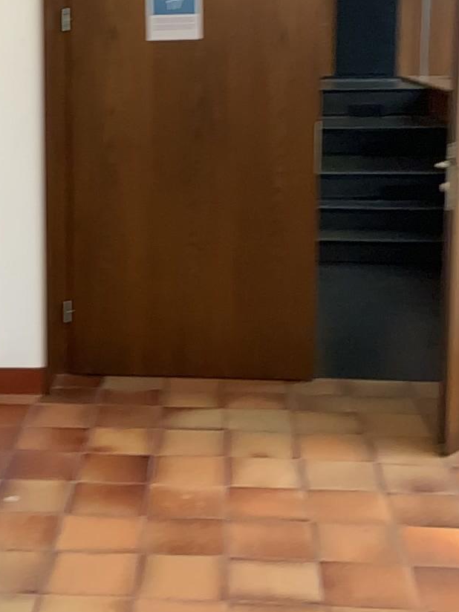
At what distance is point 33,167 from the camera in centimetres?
468

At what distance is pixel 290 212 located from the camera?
4886mm

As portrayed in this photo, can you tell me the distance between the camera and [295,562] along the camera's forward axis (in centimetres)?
343

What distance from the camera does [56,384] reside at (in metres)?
4.89

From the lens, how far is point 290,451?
4.27m

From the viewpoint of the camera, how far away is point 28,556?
11.1 ft

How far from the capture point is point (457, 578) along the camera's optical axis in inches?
133

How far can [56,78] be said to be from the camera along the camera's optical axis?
473 centimetres

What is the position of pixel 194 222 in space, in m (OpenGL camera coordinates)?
(-0.14, 0.34, -4.90)

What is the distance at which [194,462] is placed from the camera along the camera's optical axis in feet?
13.6

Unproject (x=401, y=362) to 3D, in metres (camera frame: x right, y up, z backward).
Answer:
(0.71, -0.23, -5.11)
